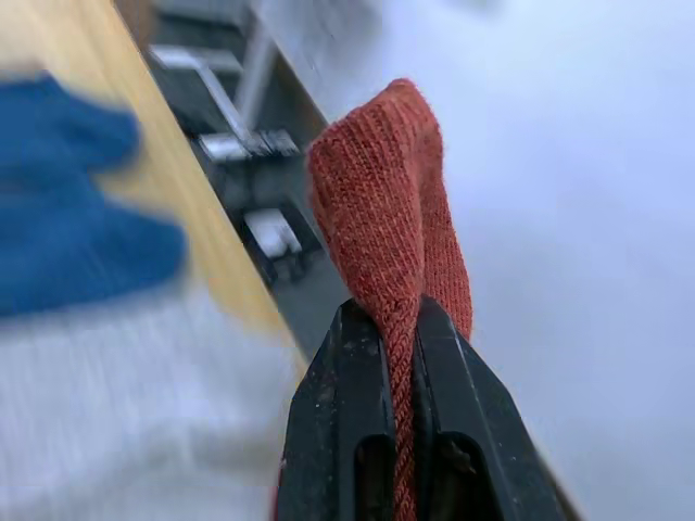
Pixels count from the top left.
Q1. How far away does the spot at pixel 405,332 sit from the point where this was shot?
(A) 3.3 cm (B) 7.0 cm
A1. (B) 7.0 cm

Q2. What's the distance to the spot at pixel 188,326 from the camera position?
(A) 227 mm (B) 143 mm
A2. (A) 227 mm

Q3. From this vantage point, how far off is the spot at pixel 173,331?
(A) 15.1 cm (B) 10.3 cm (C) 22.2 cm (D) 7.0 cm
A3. (C) 22.2 cm

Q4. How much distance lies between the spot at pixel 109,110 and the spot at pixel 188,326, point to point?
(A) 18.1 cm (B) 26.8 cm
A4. (A) 18.1 cm

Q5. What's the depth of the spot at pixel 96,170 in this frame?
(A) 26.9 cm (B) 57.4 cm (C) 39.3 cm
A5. (A) 26.9 cm

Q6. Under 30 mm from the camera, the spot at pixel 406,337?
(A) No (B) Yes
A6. (A) No

